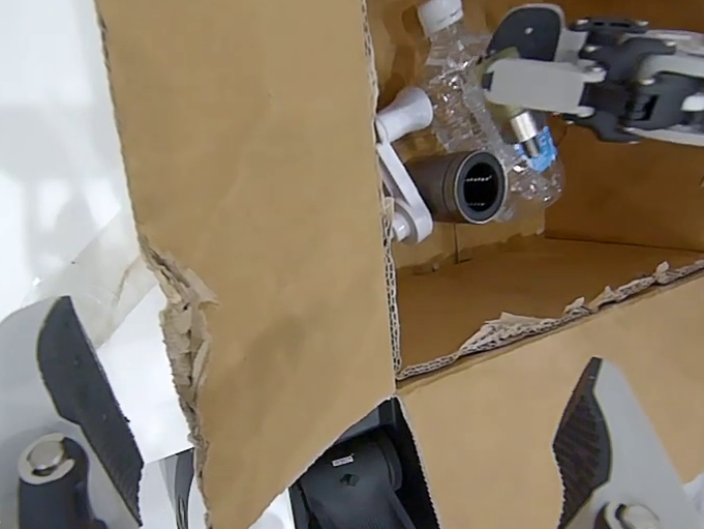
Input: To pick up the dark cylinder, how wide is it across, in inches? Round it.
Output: 2
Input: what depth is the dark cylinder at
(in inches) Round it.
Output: 13
